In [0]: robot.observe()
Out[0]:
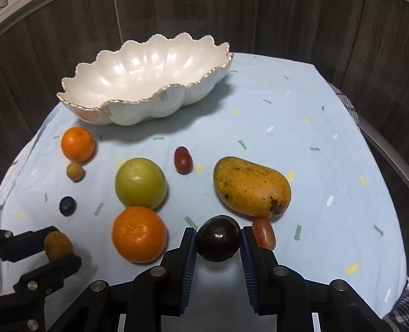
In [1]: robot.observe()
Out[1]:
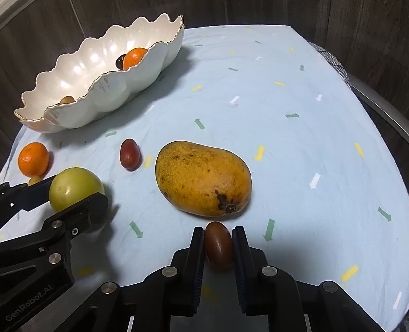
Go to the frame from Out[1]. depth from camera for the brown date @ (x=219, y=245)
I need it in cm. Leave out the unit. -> 10.7
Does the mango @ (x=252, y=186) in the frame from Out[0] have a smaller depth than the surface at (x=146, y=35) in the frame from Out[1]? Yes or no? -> Yes
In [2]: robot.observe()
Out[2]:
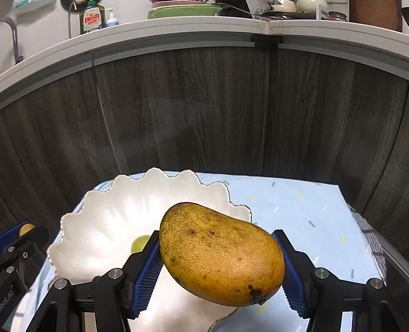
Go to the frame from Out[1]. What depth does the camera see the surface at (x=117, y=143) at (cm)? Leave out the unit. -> 19.8
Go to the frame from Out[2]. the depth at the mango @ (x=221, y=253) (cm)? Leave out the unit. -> 8.3
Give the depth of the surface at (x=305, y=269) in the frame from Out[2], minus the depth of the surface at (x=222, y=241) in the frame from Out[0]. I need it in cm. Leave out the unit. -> -3.3
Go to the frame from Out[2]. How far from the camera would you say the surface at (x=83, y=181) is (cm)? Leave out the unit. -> 45.8
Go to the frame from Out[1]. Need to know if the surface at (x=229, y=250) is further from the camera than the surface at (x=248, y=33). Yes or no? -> No
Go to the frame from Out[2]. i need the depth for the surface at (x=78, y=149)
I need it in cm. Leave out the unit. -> 41.6
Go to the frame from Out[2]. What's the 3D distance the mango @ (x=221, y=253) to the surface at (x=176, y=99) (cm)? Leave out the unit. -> 43.3
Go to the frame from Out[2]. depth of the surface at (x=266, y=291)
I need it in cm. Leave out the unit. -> 7.3
